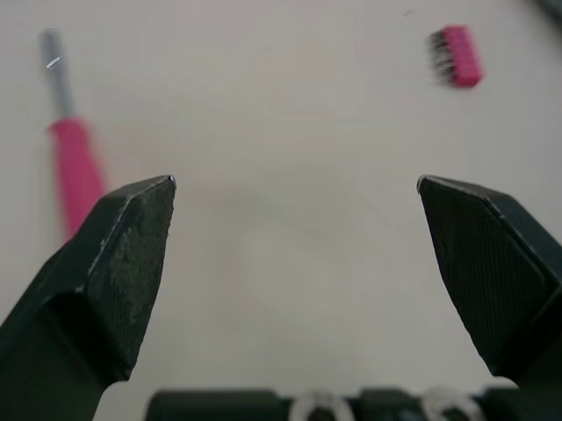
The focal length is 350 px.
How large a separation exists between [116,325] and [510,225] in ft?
0.244

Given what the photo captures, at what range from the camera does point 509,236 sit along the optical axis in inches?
2.47

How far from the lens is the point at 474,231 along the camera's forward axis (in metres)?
0.072

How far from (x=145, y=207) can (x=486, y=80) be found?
257mm

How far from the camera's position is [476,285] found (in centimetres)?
7.2

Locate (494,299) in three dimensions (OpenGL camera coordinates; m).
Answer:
(0.041, -0.017, -0.066)

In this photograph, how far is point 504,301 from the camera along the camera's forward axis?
2.51 inches

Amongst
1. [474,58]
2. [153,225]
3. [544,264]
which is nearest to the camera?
[544,264]

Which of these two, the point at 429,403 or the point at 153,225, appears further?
the point at 153,225

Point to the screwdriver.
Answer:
(75, 171)

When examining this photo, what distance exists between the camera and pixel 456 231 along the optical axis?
79 millimetres

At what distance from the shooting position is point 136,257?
2.75 inches

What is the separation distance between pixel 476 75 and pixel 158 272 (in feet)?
0.831

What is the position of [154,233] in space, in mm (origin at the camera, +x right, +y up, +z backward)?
(-30, -6, -80)

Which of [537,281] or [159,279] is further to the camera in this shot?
[159,279]

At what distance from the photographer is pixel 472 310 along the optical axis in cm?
7.3

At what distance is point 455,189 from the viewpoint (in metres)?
0.081
